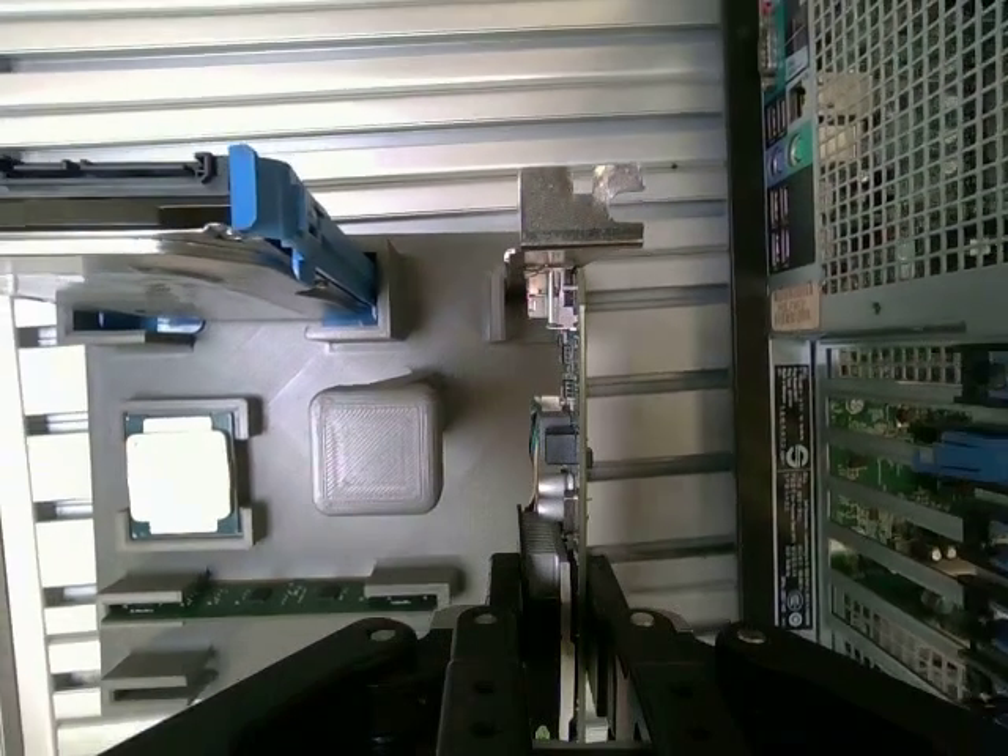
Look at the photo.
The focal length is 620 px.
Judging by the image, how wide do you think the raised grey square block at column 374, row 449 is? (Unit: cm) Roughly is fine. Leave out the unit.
3

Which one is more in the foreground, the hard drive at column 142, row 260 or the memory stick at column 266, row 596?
hard drive

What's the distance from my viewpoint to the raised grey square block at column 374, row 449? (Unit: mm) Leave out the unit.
138

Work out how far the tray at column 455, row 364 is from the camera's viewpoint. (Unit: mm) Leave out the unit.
279

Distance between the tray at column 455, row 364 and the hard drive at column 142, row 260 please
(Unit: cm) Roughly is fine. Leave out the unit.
16

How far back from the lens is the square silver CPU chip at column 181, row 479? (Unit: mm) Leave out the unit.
258

